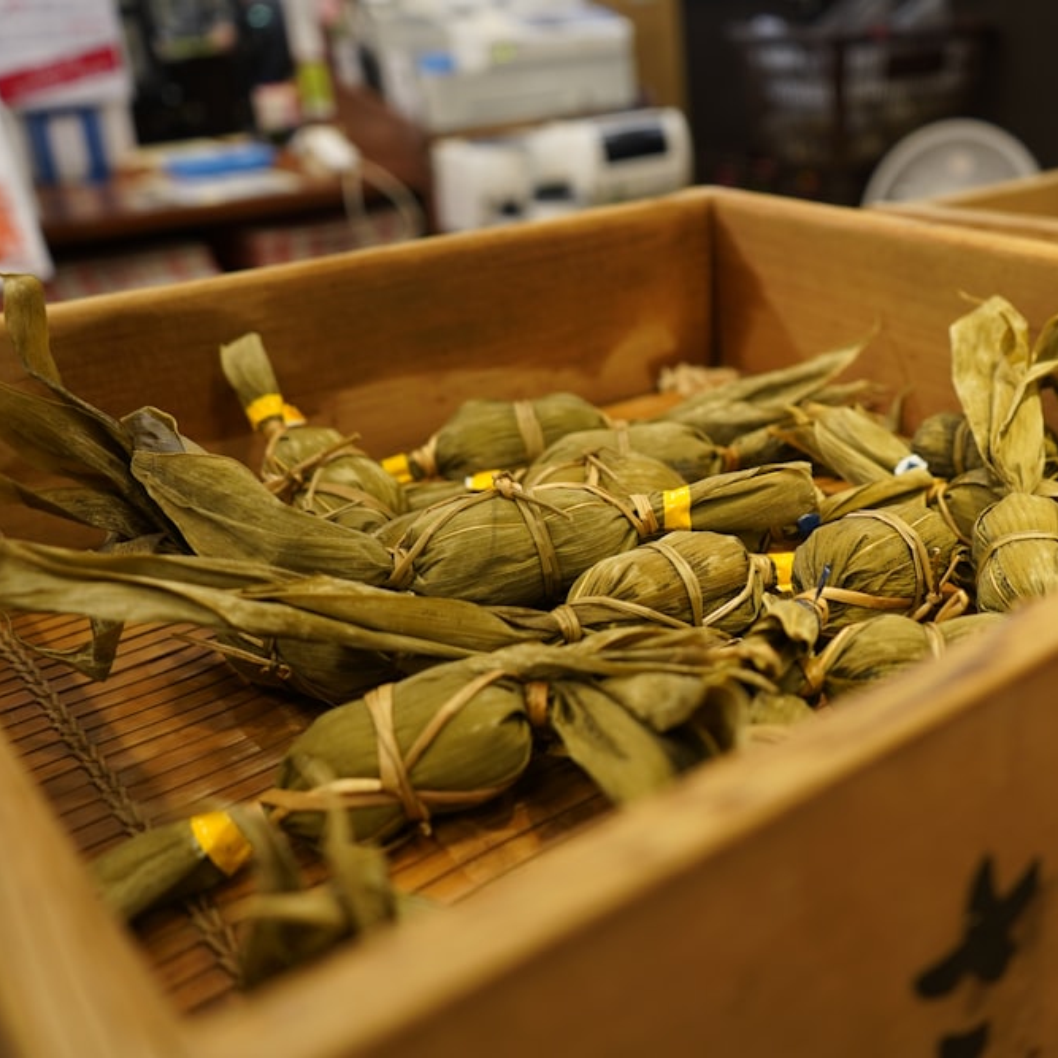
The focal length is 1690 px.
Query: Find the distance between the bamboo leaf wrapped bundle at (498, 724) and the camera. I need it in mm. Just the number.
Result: 462
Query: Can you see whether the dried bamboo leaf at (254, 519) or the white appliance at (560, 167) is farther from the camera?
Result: white appliance
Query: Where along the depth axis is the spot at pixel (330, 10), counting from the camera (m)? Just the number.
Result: 1.627
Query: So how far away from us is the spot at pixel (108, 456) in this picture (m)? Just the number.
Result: 0.536
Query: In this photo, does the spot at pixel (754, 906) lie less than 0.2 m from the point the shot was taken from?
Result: no
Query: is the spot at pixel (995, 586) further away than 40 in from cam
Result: no
